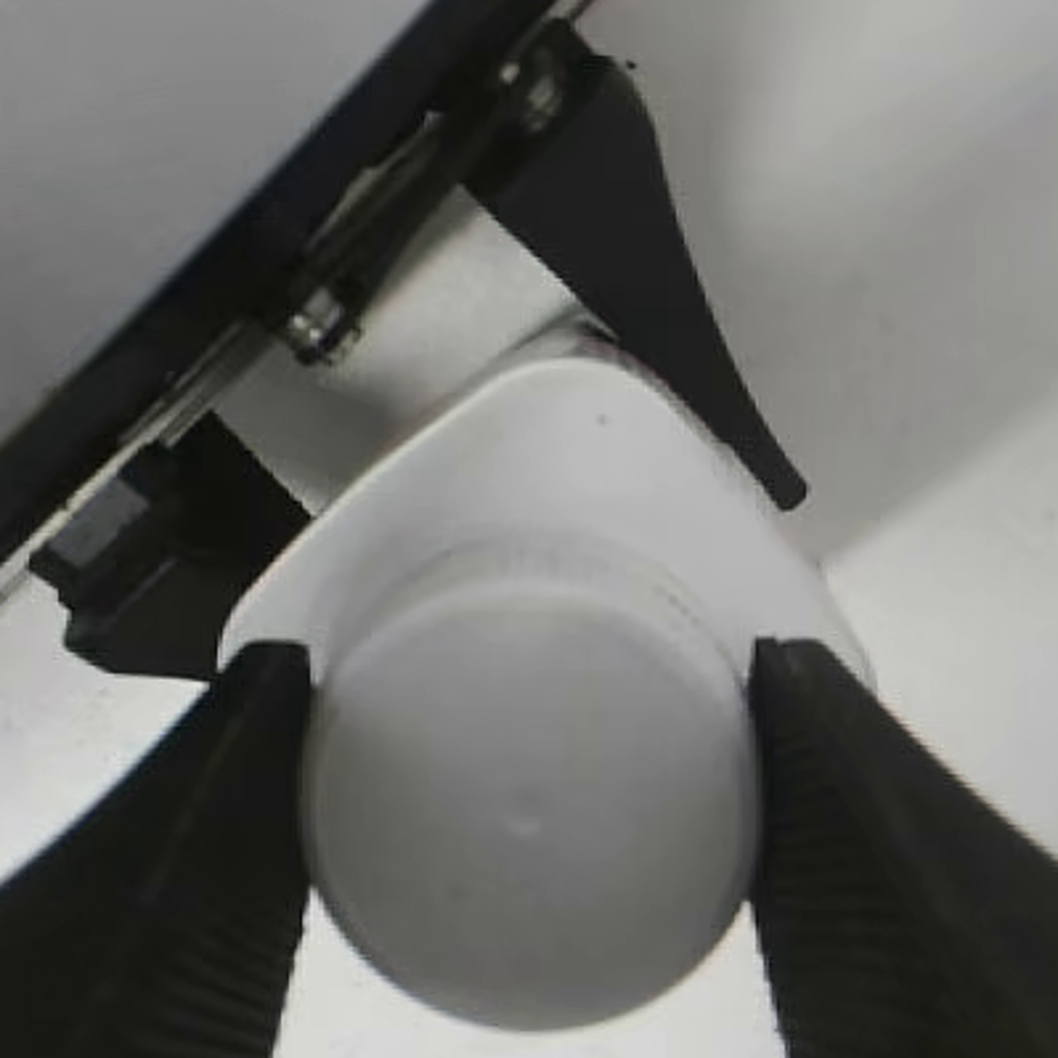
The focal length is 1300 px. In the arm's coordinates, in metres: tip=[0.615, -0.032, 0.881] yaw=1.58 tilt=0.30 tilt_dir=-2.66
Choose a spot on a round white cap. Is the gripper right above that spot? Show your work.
Round white cap: pixel (526, 799)
Spot straight below the gripper: (535, 743)
Offset right in the picture: about 0.001 m
Offset up in the picture: about 0.003 m
Picture right, in the arm's axes = (cos(yaw), sin(yaw)) = (cos(1.58), sin(1.58)) = (-0.009, 1.000)
Picture up, in the arm's axes = (-sin(yaw), cos(yaw)) = (-1.000, -0.009)
Move = offset right * picture right + offset up * picture up = 0.001 * (-0.009, 1.000) + 0.003 * (-1.000, -0.009) = (-0.003, 0.001) m
Target = tip + move = (0.615, -0.032) + (-0.003, 0.001) = (0.612, -0.031) m
Length of the move = sqrt((-0.003)^2 + 0.001^2) = 0.003 m
Lined up (within 0.02 m)? 0.003 < 0.02, so yes
